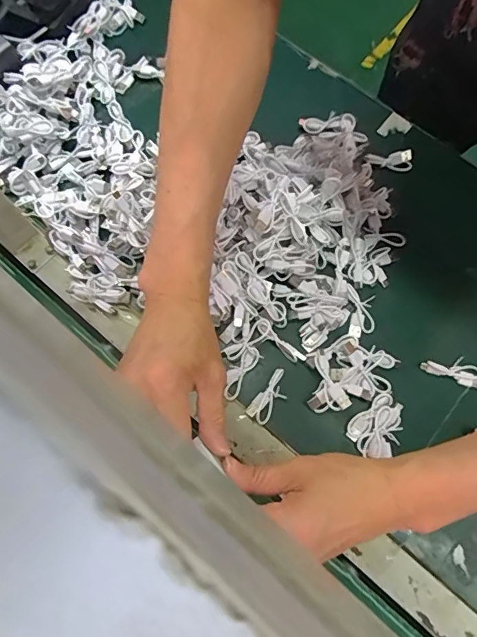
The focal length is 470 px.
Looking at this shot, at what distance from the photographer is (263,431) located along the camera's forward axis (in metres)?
0.472

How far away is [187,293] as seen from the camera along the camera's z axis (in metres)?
0.377

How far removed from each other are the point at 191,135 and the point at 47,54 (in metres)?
0.378

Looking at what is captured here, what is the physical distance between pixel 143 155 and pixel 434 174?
362 millimetres

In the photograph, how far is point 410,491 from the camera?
0.328 m

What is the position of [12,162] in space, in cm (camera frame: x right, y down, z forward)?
(-26.6, -18.4, 54.9)

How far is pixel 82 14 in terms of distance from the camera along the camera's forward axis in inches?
24.25

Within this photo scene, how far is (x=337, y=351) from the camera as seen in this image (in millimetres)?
485

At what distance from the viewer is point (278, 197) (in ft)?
1.537

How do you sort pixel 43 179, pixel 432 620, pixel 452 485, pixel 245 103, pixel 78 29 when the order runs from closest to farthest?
pixel 452 485, pixel 245 103, pixel 432 620, pixel 43 179, pixel 78 29

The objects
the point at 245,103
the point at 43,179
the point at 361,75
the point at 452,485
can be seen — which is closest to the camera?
the point at 452,485

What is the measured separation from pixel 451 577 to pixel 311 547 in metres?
0.201

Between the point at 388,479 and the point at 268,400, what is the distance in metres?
0.161

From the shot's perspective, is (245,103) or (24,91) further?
(24,91)

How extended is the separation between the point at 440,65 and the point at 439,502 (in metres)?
0.527

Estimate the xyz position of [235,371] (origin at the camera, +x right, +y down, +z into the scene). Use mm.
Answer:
(-3, 54, 479)

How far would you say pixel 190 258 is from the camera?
371 millimetres

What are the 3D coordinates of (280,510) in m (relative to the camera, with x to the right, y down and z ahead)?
(0.030, 0.138, 0.334)

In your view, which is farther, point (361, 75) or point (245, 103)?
point (361, 75)

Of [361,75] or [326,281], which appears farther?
[361,75]

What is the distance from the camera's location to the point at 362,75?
59.46 inches

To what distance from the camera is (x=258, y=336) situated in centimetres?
48.9

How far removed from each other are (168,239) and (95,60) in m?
0.373
